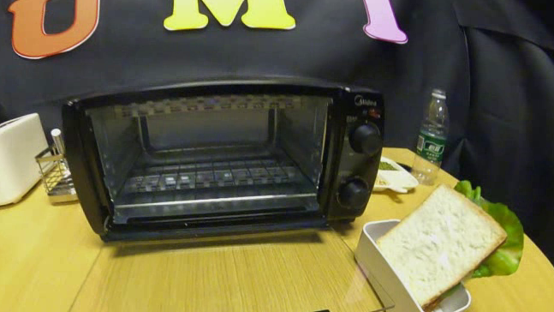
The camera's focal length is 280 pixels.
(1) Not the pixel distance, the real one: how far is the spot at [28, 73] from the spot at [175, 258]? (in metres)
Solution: about 0.663m
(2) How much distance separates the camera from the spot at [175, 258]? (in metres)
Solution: about 0.256m
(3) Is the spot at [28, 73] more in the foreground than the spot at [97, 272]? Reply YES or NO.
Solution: NO
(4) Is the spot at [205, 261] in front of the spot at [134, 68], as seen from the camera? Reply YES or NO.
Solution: YES
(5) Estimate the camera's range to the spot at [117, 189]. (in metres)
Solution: about 0.281m
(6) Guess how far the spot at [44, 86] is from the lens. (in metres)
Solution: about 0.477m
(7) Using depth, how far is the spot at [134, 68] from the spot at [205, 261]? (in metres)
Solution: about 0.530m
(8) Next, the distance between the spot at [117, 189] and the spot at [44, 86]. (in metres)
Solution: about 0.493m
